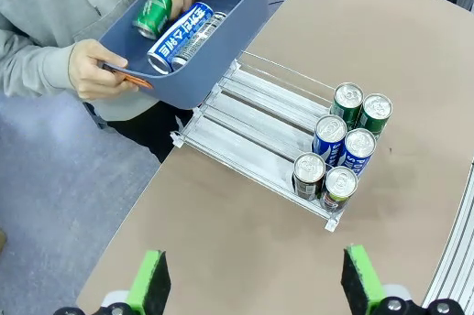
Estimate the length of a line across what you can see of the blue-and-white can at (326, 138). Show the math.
Real size ≈ 4.7 cm
Opposite edges: (314, 135), (342, 142)
Size in the image = sqrt((342 - 314)^2 + (142 - 135)^2) = 29 px
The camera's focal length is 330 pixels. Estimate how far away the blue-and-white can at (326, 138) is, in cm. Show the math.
Distance = focal length * real size / size in the image = 330 * 4.7 / 29 = 53.5 cm
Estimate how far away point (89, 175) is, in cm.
168.2
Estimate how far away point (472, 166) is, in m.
0.739
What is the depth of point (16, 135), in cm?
185.6
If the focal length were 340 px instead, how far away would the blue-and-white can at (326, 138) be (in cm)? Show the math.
Distance = focal length * real size / size in the image = 340 * 4.7 / 29 = 55.1 cm
